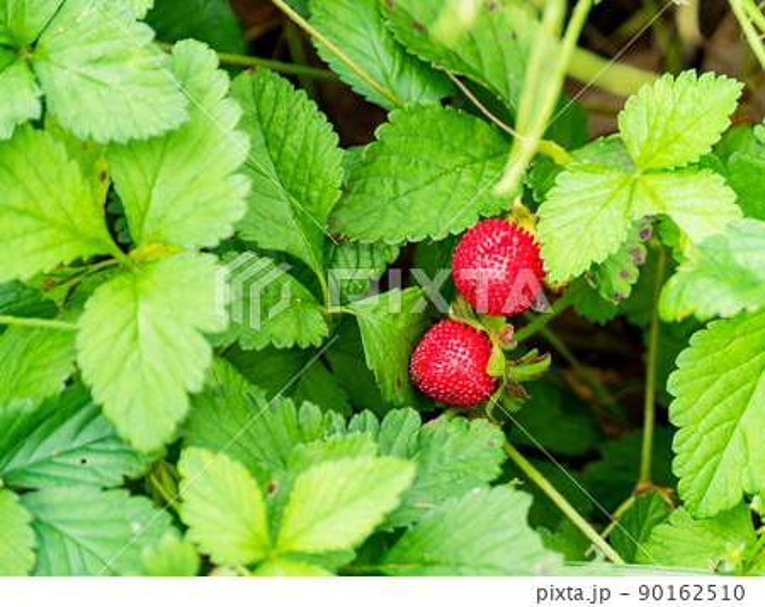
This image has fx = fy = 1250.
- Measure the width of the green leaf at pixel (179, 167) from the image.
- That'd be about 0.017 meters.
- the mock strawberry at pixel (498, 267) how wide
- Around 0.012 meters, I'd say.
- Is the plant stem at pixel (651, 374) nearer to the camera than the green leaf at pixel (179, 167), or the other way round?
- The green leaf is nearer.
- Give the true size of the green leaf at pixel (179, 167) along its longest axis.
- I'd put the green leaf at pixel (179, 167) at 0.024 meters.
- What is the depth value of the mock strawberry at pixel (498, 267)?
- Estimated at 0.166 meters.
